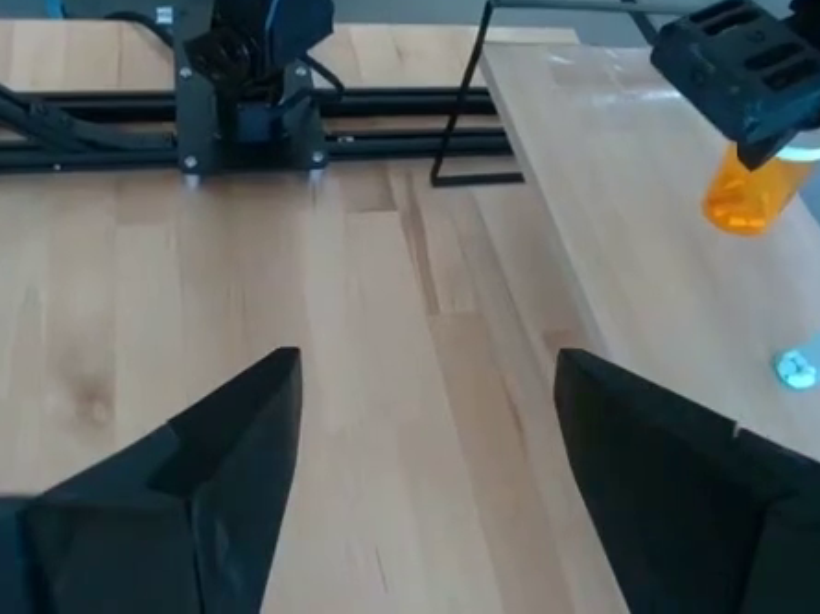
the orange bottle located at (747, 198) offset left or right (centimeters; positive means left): -19.9
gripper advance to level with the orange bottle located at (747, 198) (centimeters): 22.6
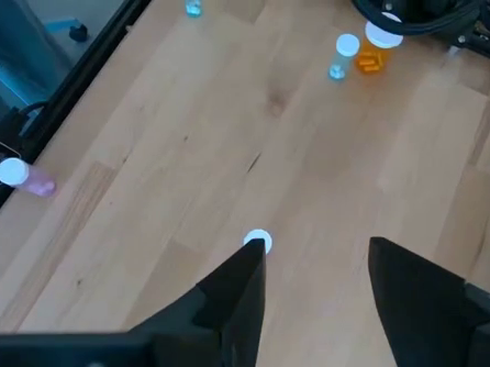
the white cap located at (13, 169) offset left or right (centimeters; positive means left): +28.1
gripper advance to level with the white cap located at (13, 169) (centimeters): 24.1
